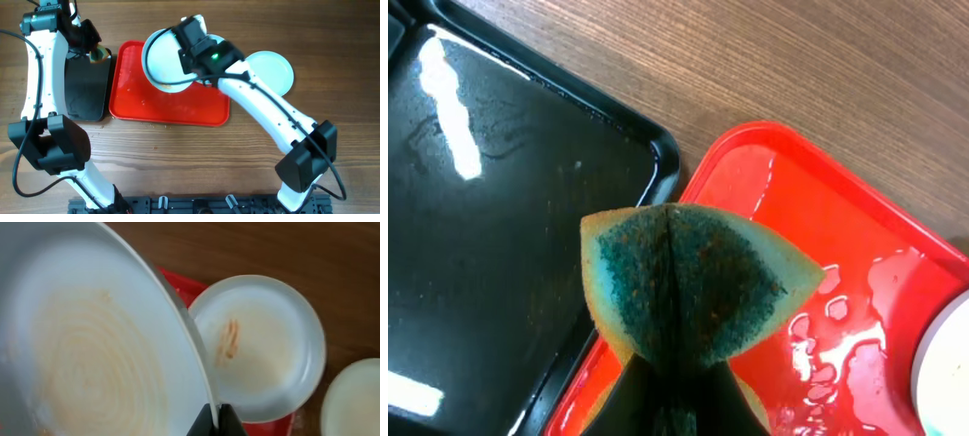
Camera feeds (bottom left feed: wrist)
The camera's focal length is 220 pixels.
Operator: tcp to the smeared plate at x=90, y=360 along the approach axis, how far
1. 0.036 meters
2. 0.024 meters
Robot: 1. 0.036 meters
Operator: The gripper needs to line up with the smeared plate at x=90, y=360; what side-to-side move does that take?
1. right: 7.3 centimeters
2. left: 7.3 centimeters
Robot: 2. left: 7.3 centimeters
